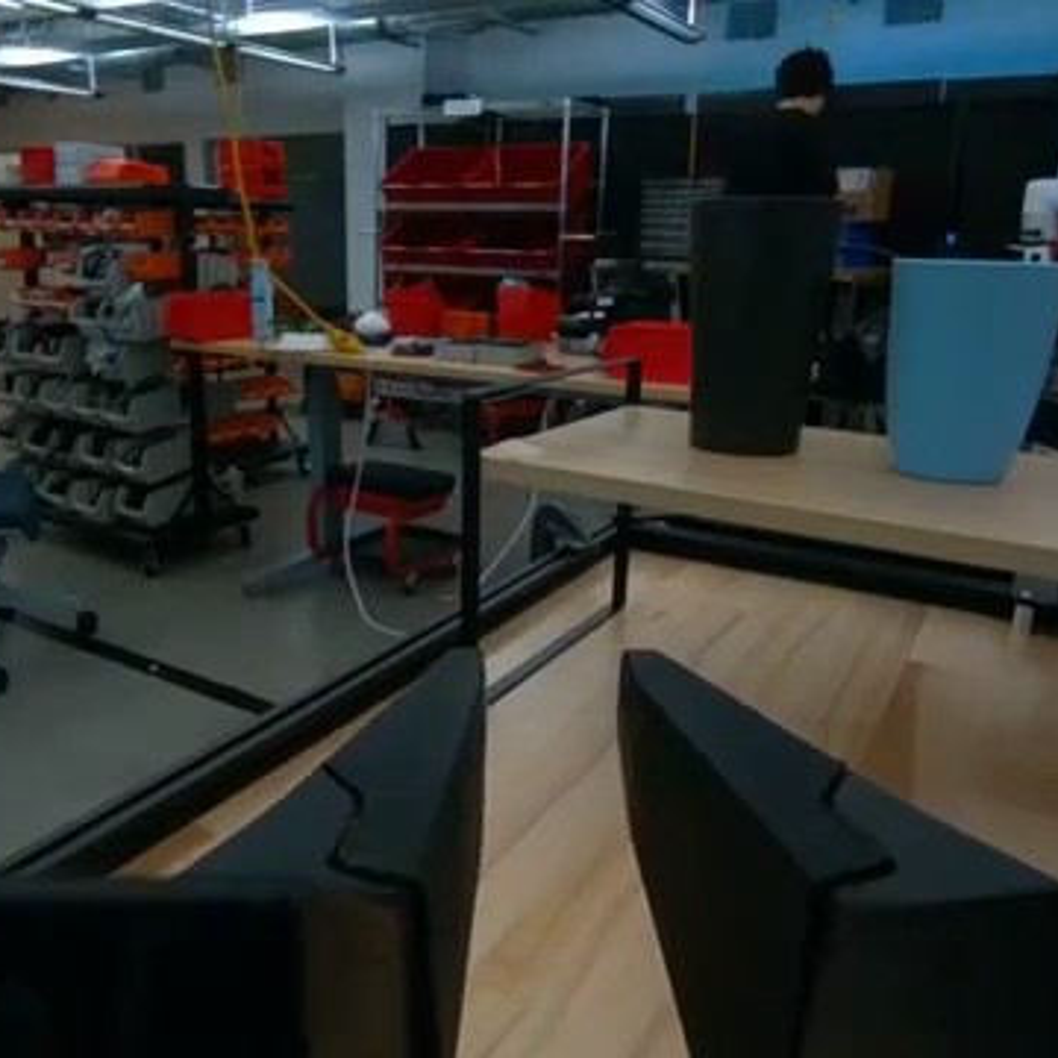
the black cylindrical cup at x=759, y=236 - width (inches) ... 2.6
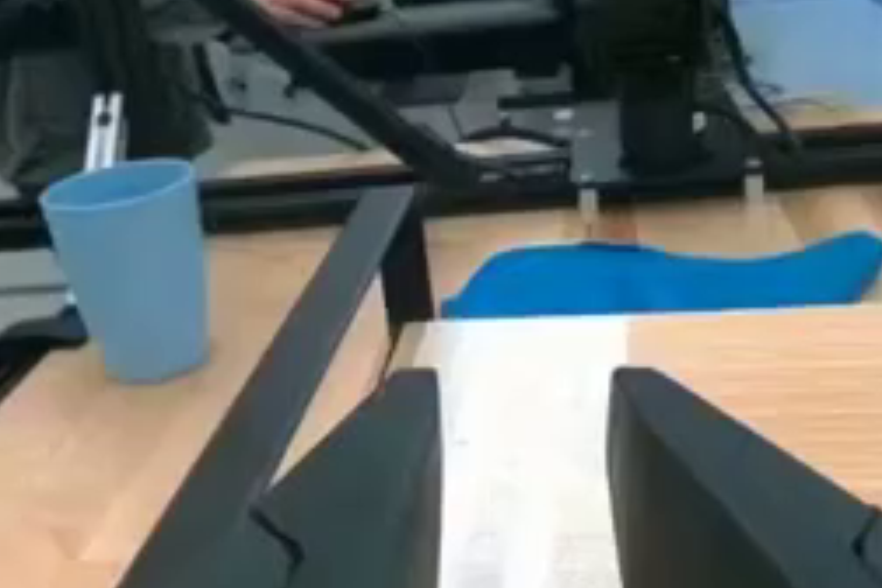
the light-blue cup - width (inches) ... 2.7
